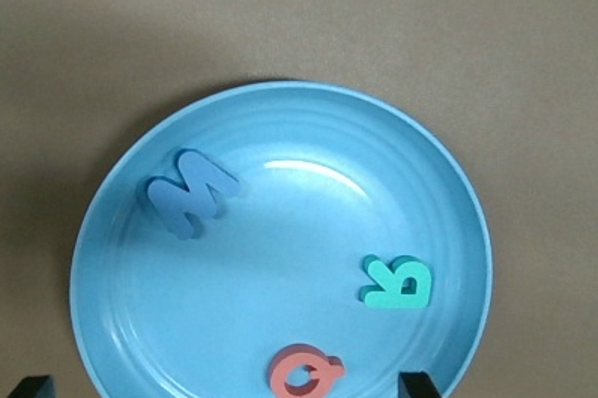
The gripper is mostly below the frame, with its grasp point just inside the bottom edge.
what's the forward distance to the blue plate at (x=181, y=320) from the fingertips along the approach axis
121 mm
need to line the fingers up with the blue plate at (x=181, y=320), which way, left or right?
left
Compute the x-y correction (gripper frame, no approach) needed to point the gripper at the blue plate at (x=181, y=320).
left: 30 mm and down: 29 mm
